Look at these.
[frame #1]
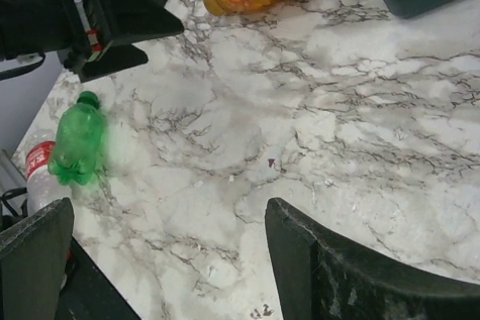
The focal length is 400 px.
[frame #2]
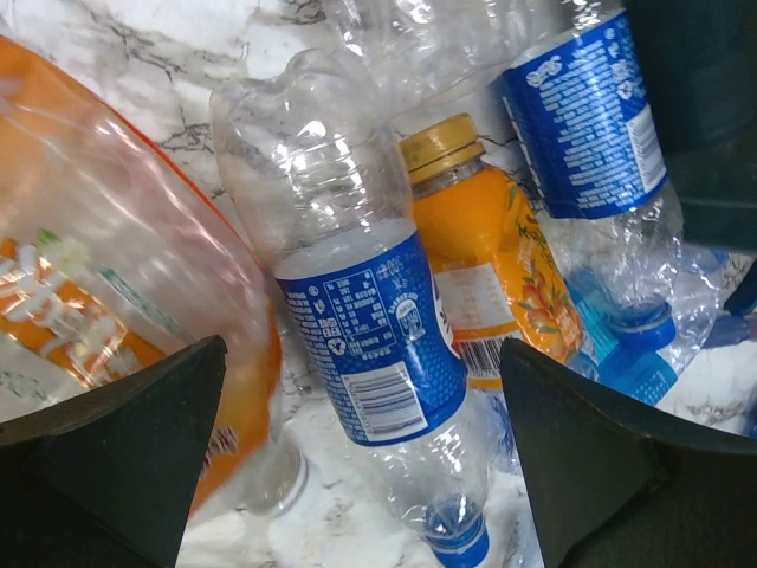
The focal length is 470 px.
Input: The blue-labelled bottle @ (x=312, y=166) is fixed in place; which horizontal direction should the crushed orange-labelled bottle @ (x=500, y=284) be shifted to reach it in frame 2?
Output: Left
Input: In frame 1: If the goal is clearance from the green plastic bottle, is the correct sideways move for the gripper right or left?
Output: Right
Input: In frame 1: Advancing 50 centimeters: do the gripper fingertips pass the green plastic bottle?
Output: Yes
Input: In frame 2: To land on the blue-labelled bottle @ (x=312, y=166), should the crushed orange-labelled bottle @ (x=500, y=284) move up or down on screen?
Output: Up
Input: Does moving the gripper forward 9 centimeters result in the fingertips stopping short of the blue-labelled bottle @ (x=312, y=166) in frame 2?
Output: No
